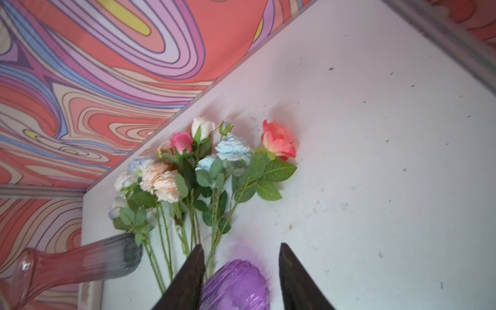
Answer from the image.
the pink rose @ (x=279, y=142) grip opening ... 6.5cm
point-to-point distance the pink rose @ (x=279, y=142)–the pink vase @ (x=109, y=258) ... 48.1cm
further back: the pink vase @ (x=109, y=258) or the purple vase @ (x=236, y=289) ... the pink vase
